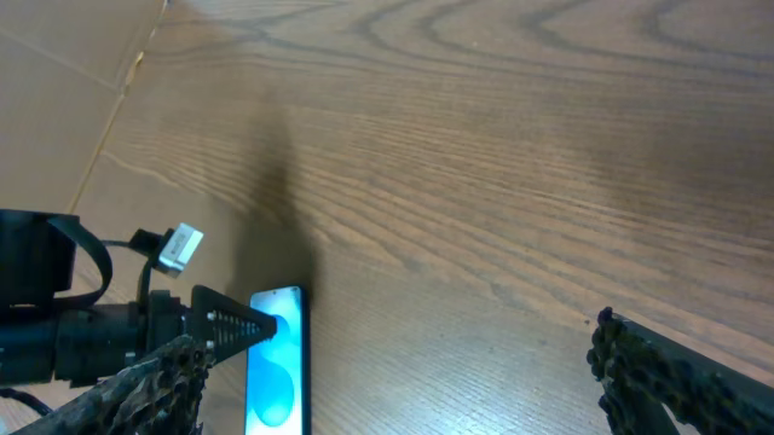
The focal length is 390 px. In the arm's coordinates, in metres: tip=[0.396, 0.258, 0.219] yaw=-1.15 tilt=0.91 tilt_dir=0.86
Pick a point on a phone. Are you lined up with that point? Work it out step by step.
Phone: pixel (278, 399)
Where the gripper would land, going straight down: (534, 365)
Offset right in the picture ≈ -0.231 m
Offset up in the picture ≈ -0.031 m
Picture right, in the arm's axes = (cos(yaw), sin(yaw)) = (cos(-1.15), sin(-1.15)) = (0.408, -0.913)
Picture up, in the arm's axes = (-sin(yaw), cos(yaw)) = (0.913, 0.408)
Move = offset right * picture right + offset up * picture up = -0.231 * (0.408, -0.913) + (-0.031) * (0.913, 0.408) = (-0.123, 0.198) m
New position = tip + move = (0.396, 0.258) + (-0.123, 0.198) = (0.273, 0.456) m
Length of the move = sqrt((-0.123)^2 + 0.198^2) = 0.233 m
Lined up (within 0.02 m)? 0.233 >= 0.02, so no
